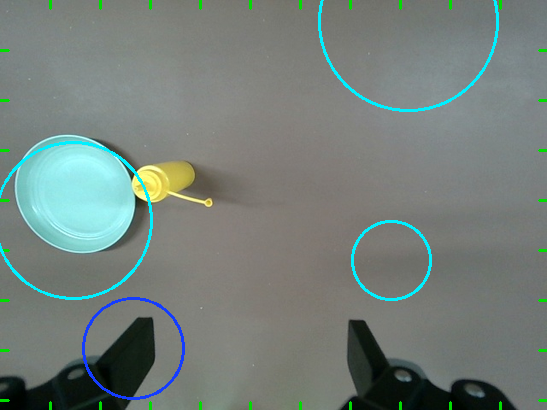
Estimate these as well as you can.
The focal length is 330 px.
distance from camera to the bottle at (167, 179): 42.6 cm.
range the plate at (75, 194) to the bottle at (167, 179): 24.5 cm.
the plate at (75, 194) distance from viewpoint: 56.3 cm.
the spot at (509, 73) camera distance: 52.0 cm.
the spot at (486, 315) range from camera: 60.3 cm.
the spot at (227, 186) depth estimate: 56.0 cm.
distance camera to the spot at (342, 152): 54.7 cm.
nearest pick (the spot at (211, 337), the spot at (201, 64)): The spot at (201, 64).
